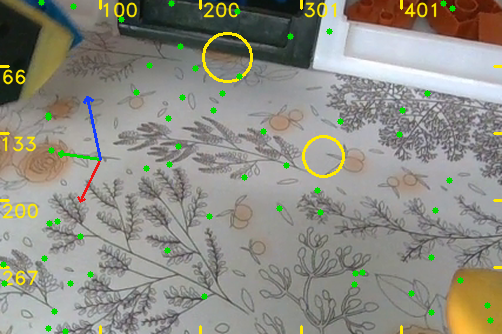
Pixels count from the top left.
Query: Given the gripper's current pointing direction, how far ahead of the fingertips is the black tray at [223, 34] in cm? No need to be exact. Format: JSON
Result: {"estimate_cm": 20}
